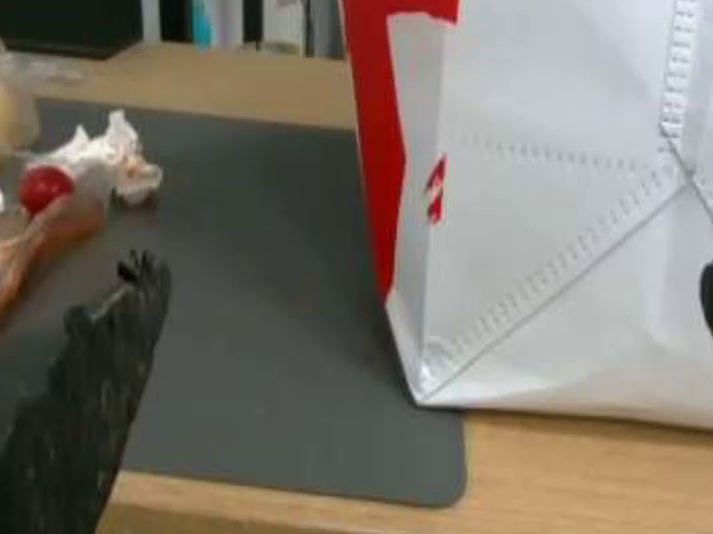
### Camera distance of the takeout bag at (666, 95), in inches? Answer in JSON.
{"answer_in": 10.1}

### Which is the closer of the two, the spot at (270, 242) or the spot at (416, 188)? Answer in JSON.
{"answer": "spot at (416, 188)"}

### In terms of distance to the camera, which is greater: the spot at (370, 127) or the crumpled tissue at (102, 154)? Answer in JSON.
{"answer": "crumpled tissue at (102, 154)"}

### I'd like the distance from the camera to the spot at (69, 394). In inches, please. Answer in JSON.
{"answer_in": 3.9}

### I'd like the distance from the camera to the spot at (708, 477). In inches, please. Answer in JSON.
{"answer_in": 11.2}

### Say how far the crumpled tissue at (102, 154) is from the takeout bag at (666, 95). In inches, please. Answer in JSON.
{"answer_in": 13.8}

